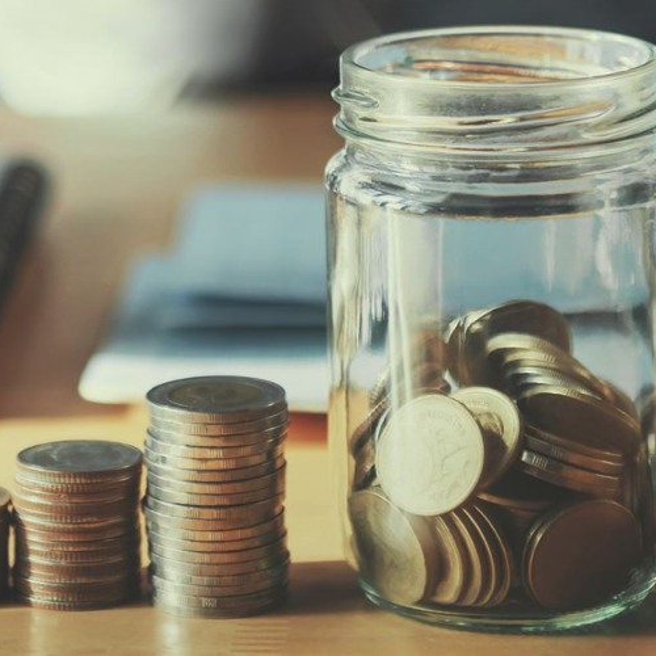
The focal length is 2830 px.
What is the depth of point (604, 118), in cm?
48.1
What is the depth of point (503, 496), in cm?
47.5
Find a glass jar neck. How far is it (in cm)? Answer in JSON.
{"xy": [504, 99], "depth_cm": 47.4}
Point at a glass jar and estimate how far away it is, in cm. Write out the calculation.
Location: (508, 322)
Edge pixels: (503, 26), (514, 629)
Apparent span = √((514 − 503)² + (629 − 26)²) = 603 px
Real span ≈ 10.4 cm
Distance from the camera = focal length × real span / apparent span = 2830 × 10.4 / 603 = 48.8 cm
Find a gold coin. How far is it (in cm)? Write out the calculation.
Location: (430, 455)
Edge pixels: (416, 513), (446, 398)
Apparent span = √((446 − 416)² + (513 − 398)²) = 119 px
Real span ≈ 2.0 cm
Distance from the camera = focal length × real span / apparent span = 2830 × 2.0 / 119 = 47.6 cm
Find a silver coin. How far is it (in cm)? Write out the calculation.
Location: (215, 399)
Edge pixels: (146, 402), (285, 398)
Apparent span = √((285 − 146)² + (402 − 398)²) = 139 px
Real span ≈ 2.5 cm
Distance from the camera = focal length × real span / apparent span = 2830 × 2.5 / 139 = 50.9 cm
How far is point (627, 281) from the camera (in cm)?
50.8
